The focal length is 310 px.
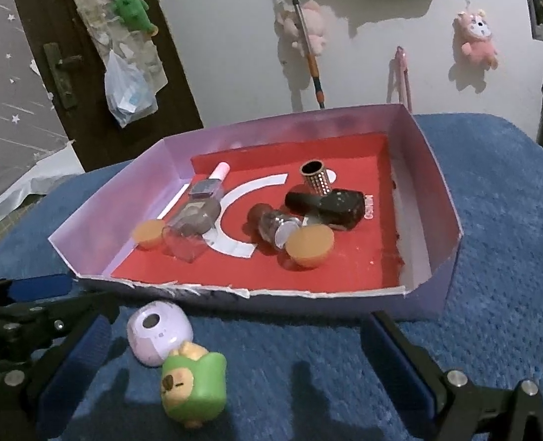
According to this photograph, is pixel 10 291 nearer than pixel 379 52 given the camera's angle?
Yes

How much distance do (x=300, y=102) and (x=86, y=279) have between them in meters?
1.349

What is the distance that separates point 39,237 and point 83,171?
1.736ft

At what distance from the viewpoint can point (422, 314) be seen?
16.2 centimetres

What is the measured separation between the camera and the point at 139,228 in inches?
11.87

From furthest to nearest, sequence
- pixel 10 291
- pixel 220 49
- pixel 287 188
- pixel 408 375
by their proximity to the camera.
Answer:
pixel 220 49
pixel 287 188
pixel 10 291
pixel 408 375

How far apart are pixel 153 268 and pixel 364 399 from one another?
0.705 ft

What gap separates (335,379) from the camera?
15.3 centimetres

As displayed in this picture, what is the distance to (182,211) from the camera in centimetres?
31.1

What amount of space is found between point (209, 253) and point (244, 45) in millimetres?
1309

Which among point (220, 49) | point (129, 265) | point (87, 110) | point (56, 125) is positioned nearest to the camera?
point (129, 265)

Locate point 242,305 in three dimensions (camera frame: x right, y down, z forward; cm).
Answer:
(-1.8, 5.4, 18.8)

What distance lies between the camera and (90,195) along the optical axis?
494 mm

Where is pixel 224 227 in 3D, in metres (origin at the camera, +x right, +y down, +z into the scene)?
(-0.047, 0.007, 0.301)

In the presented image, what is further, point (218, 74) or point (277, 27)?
point (218, 74)

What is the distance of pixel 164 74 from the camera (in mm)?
1253

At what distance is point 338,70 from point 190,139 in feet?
3.586

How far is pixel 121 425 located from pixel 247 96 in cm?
149.8

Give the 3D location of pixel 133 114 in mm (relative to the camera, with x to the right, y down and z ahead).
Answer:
(-494, -394, 976)

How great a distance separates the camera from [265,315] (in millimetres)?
202

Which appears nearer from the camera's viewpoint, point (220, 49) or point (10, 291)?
point (10, 291)

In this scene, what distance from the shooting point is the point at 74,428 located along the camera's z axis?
141mm

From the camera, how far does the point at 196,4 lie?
116.4 centimetres
